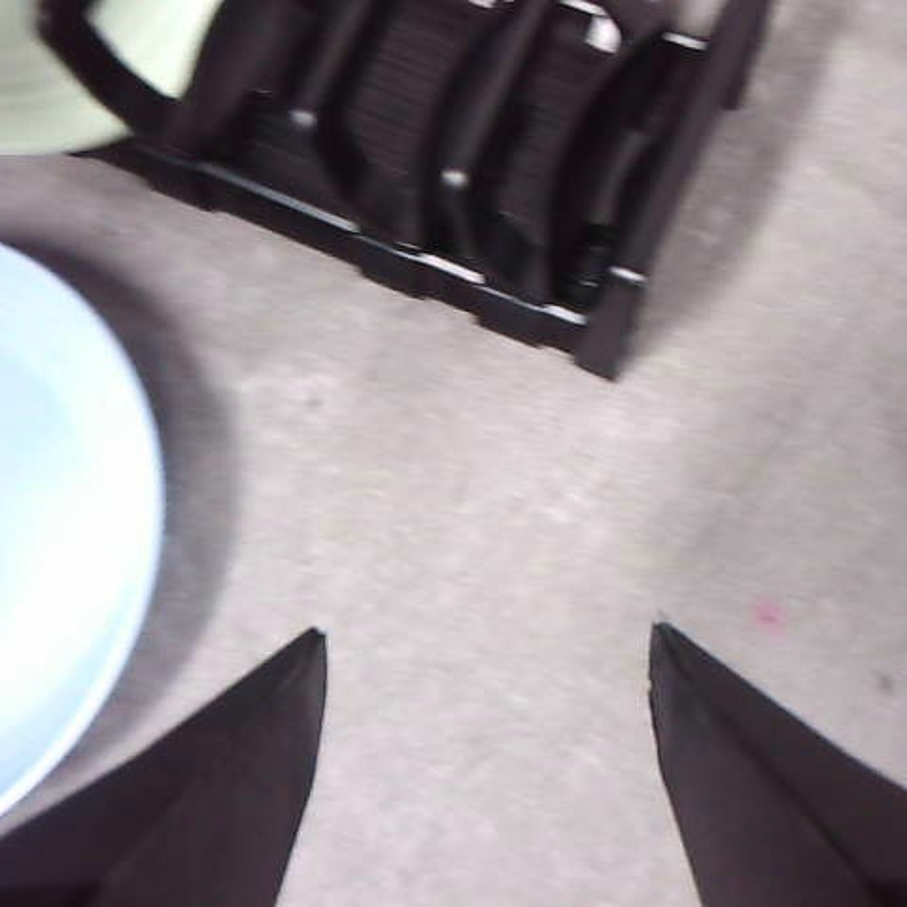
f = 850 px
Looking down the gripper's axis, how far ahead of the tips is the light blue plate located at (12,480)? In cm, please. 15.5 cm or so.
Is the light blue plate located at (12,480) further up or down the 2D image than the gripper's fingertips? The light blue plate located at (12,480) is further up in the 2D image.
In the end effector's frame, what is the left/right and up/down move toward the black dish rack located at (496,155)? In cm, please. To line the gripper up with the black dish rack located at (496,155) in its own frame, it should move 0.3 cm right and 6.3 cm up.
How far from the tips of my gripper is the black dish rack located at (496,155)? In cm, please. It measures 15.0 cm.
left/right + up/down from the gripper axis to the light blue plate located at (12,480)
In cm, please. It's 15.5 cm left and 3.9 cm down in the gripper's frame.
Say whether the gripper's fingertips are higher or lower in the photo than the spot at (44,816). The gripper's fingertips are higher in the photo.
